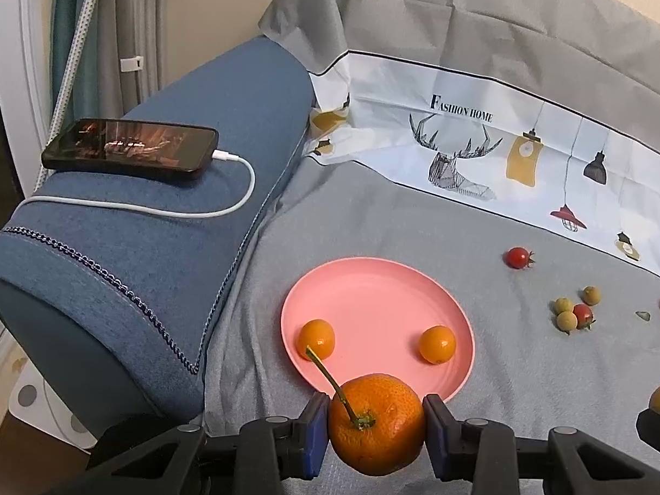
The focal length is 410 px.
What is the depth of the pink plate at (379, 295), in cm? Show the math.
Physical size ≈ 20.1 cm
Edges: (280, 323), (472, 331)
Size in the image = √((472 - 280)² + (331 - 323)²) = 192 px
Distance from the camera = focal length × physical size / size in the image = 410 × 20.1 / 192 = 42.9 cm
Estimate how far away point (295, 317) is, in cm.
39.7
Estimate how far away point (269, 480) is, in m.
0.073
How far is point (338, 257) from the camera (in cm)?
48.5
